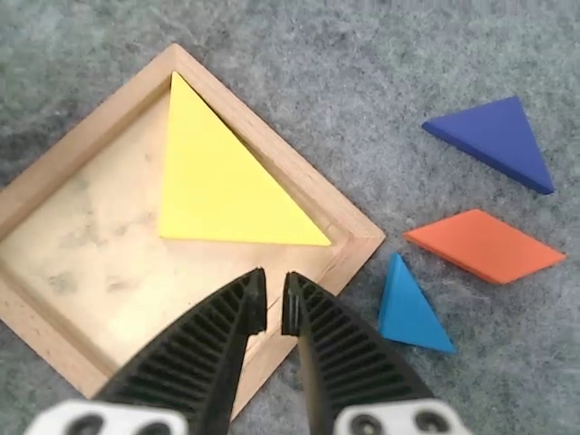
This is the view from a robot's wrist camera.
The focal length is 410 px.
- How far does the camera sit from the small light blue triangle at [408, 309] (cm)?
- Approximately 16.8 cm
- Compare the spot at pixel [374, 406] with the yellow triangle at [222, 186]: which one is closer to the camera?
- The spot at pixel [374, 406]
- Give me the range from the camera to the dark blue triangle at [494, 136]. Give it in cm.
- Approximately 18.7 cm
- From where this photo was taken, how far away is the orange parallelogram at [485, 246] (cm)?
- Approximately 17.7 cm
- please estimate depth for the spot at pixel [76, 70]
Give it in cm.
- Approximately 17.3 cm
